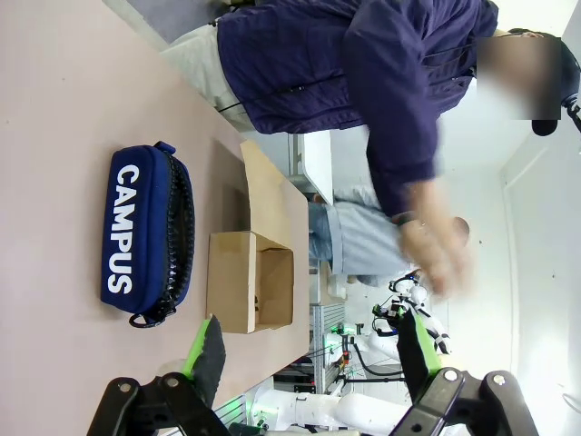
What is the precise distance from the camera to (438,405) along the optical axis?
0.080 meters

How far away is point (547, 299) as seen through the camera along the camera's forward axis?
218.3 cm

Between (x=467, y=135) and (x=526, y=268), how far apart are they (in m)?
1.461

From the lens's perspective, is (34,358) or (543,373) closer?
(34,358)

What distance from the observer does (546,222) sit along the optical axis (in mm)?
2210

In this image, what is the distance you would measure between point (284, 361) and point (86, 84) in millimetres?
872

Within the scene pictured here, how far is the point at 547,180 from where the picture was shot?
2115 millimetres

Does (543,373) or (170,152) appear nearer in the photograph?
(170,152)

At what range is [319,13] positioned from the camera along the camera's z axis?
1.790 feet

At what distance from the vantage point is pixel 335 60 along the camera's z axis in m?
0.578

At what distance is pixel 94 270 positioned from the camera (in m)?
0.345

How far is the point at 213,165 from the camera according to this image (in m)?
0.640

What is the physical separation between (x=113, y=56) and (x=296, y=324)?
0.924m

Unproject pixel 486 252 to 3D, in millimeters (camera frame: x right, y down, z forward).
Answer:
(2112, 325, 3121)

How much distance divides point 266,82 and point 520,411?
2.312 ft

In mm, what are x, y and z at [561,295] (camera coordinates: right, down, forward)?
(2161, 581, 1941)

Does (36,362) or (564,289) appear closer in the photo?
(36,362)

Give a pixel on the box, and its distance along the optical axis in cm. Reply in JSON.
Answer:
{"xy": [230, 279], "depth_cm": 57.3}
